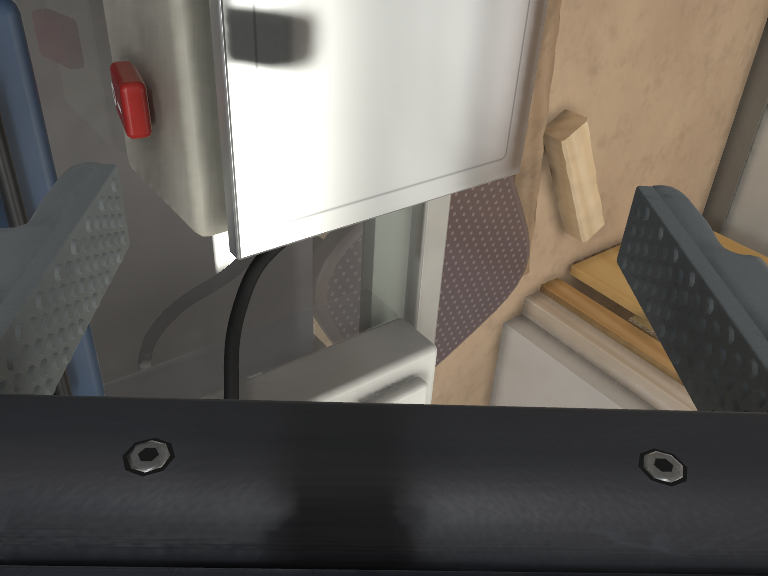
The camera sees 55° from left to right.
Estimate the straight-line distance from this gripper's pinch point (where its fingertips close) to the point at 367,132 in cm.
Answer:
5.3

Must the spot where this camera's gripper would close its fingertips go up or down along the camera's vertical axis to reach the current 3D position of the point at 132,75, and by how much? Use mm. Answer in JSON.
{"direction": "up", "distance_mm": 42}

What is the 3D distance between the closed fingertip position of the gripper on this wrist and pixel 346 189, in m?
0.053

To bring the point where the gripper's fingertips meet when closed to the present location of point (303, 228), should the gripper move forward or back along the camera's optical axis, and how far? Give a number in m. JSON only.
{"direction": "forward", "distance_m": 0.048}

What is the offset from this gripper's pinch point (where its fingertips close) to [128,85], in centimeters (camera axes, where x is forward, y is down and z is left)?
(3.2, -3.8, 6.7)

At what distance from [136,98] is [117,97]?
0.038 feet

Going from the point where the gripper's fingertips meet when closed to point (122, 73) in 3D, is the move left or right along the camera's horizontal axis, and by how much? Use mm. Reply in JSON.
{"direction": "left", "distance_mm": 71}

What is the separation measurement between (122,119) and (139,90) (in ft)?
0.041

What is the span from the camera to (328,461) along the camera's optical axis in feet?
0.234

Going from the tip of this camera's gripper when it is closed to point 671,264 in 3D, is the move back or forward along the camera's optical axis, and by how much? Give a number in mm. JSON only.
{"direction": "back", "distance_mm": 21}

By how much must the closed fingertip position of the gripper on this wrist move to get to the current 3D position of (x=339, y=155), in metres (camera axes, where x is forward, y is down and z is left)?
(0.043, -0.021, 0.011)

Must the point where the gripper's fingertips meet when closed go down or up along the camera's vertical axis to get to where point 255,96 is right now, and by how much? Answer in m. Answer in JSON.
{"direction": "up", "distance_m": 0.031}

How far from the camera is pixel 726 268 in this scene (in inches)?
5.12

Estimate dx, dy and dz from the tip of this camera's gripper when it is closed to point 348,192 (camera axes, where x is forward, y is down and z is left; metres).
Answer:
(0.052, -0.012, 0.009)

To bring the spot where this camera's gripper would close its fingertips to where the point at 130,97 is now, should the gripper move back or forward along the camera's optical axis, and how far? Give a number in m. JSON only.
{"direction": "forward", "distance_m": 0.034}

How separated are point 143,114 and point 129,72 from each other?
1.3 cm

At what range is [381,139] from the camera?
213mm

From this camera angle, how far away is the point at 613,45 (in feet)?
5.724

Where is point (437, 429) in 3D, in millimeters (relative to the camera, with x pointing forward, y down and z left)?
(76, 15, -6)

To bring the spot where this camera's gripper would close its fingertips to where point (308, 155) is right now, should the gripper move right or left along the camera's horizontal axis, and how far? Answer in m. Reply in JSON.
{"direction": "left", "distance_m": 0.020}
